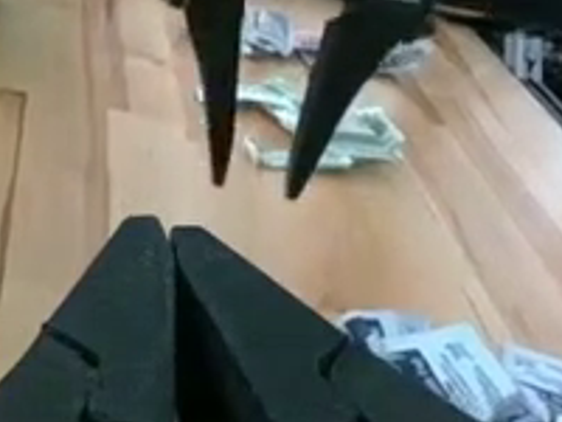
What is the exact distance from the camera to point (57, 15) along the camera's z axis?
59.0 cm

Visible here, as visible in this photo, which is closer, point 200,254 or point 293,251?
point 200,254

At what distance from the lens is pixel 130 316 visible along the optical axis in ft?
0.26

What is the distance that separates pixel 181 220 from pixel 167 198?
1.9 centimetres

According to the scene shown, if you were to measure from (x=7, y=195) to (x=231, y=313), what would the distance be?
366mm

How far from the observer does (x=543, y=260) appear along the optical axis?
538 millimetres

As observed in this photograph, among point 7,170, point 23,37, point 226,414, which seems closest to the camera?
point 226,414

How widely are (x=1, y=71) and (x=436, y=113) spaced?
299 mm

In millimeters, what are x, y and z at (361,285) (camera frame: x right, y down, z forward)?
(36, 35, 463)

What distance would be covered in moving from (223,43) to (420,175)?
0.27 meters

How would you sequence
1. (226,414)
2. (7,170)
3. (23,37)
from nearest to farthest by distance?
1. (226,414)
2. (7,170)
3. (23,37)

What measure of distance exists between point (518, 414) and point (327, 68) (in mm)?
164

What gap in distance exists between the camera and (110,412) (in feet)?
0.21

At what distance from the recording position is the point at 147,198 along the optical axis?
463 millimetres

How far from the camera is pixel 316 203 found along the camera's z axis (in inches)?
20.07

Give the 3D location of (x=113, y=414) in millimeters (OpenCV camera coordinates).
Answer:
(-12, 14, 63)

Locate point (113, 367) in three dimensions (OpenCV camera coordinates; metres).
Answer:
(-0.013, 0.012, 0.070)

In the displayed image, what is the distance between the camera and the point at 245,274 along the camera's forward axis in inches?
3.65

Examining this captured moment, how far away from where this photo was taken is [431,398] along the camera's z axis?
0.07 metres

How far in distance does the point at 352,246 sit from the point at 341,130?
110 millimetres

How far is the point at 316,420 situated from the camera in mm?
66

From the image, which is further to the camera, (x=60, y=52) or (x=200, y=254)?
(x=60, y=52)

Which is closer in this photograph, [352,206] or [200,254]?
[200,254]
